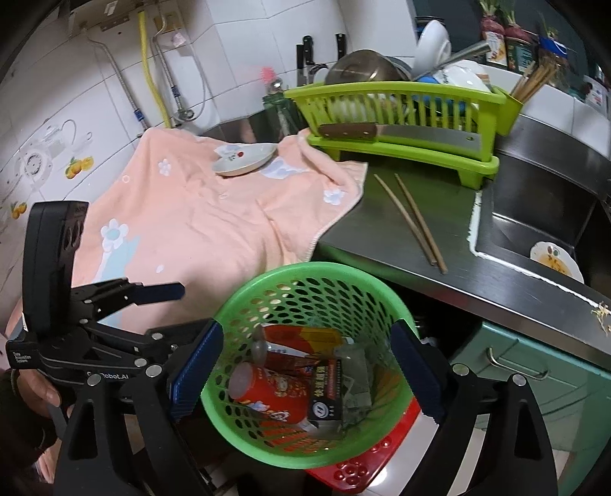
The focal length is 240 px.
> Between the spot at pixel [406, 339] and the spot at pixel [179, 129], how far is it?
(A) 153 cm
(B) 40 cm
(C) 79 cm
(C)
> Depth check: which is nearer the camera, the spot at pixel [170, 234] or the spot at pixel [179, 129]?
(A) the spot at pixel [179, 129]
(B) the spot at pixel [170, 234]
(B)
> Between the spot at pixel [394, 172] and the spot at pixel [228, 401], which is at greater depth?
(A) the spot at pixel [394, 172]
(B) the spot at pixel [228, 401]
(A)
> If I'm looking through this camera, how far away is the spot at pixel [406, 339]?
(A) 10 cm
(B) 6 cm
(A)
